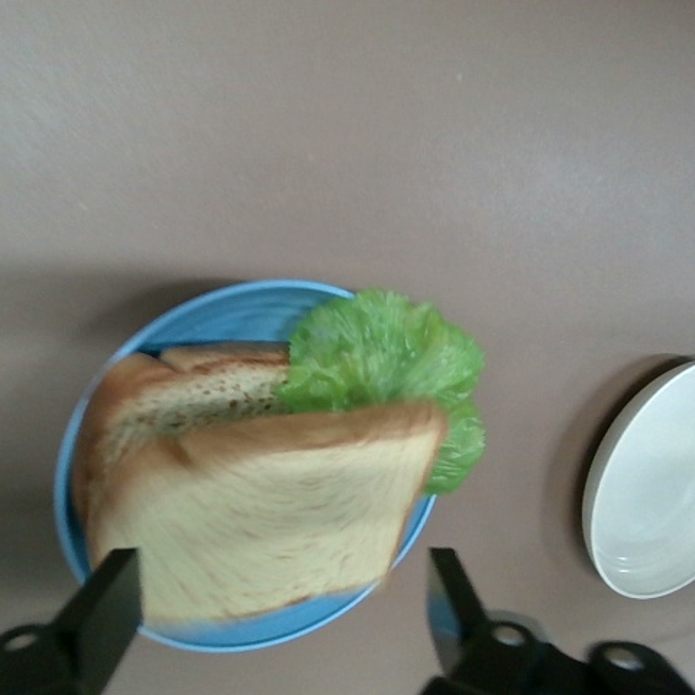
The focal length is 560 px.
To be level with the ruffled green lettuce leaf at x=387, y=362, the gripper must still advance 10.7cm.
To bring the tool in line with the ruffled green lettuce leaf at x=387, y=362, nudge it right.
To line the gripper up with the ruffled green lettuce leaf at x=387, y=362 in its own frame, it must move 4.9cm up.
